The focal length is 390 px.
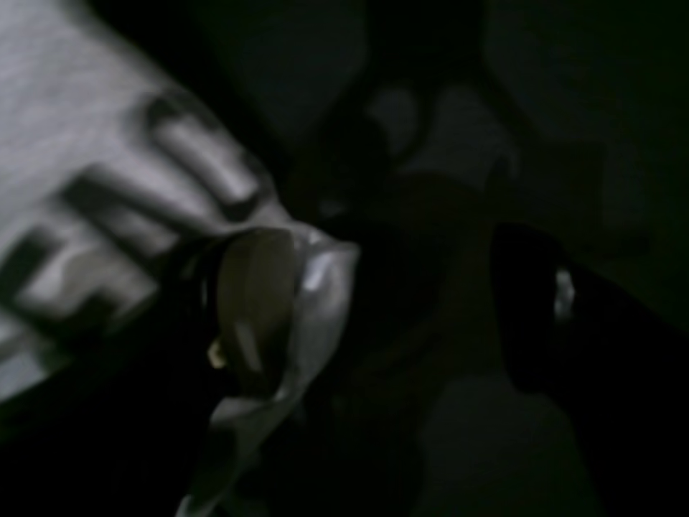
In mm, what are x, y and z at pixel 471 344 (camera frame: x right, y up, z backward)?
(51, -34, -151)

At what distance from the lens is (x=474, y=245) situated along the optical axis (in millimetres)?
126

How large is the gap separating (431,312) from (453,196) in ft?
0.135

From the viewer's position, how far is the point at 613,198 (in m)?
0.138

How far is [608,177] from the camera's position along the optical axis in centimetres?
13.6

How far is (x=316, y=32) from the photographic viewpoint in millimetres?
122

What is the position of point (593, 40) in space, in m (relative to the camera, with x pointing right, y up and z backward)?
(0.083, 0.073, -0.122)

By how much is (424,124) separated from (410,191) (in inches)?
0.99

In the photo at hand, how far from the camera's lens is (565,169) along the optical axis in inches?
5.30

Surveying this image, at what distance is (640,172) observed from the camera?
0.136 metres

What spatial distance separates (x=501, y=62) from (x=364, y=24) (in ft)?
0.150

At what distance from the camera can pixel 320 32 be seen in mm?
122

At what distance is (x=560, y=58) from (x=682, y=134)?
0.188ft

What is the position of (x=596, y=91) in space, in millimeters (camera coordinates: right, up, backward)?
(87, 58, -127)

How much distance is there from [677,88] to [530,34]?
5.9cm

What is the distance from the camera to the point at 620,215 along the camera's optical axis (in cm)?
13.8

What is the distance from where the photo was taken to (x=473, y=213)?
124 mm
